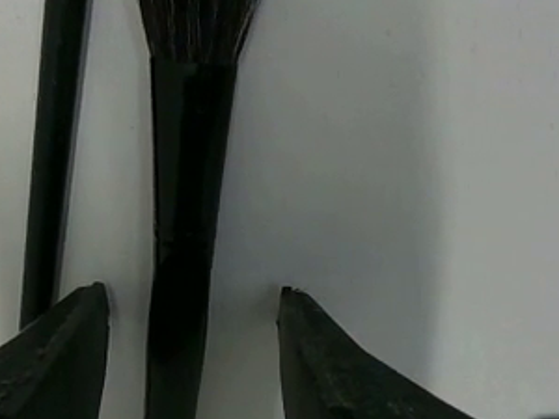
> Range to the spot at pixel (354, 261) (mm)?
It's about 150 mm away.
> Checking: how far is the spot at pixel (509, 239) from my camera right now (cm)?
Estimated at 15.0 cm.
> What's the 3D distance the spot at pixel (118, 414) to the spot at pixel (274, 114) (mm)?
Just about 76 mm.
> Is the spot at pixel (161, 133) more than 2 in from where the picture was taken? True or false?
true
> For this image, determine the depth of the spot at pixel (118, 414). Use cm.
Somewhere near 16.0 cm.
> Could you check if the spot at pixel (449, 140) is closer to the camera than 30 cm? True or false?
true
